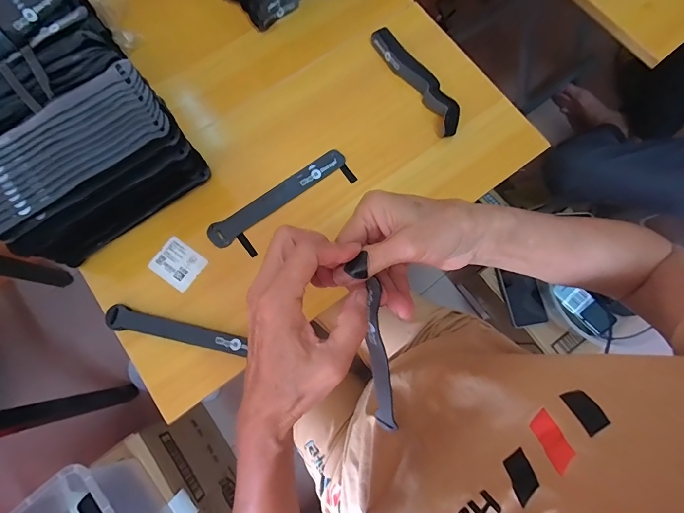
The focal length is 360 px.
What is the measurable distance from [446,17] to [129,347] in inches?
52.20

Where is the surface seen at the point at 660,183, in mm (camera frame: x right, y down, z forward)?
(586, -134, 655)

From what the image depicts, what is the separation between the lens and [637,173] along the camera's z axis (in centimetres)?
66.7

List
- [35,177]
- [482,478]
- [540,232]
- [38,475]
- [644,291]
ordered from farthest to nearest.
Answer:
[38,475] → [35,177] → [644,291] → [540,232] → [482,478]

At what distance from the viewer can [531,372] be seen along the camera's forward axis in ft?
0.905

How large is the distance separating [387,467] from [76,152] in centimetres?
42.7

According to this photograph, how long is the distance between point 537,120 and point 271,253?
1.152 metres

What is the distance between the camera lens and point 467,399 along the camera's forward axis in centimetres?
30.3

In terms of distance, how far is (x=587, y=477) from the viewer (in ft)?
0.612

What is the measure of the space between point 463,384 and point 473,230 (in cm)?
15.6

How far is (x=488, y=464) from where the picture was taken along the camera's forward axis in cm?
23.6

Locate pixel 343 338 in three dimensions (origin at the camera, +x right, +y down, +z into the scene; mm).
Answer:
(1, 48, 208)

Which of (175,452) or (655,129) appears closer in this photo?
(175,452)

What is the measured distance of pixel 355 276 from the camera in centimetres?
24.1

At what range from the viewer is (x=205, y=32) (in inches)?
24.72

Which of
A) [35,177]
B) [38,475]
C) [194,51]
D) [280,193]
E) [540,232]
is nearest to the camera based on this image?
[540,232]

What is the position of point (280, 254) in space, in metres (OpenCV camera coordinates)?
(-0.039, -0.001, 0.226)

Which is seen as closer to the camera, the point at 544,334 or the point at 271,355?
the point at 271,355

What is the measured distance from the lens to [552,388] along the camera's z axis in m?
0.247

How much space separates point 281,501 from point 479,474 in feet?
0.428

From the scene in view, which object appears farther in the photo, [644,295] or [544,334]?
[544,334]

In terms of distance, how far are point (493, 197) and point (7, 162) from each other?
93.0cm

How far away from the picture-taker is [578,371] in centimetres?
25.4
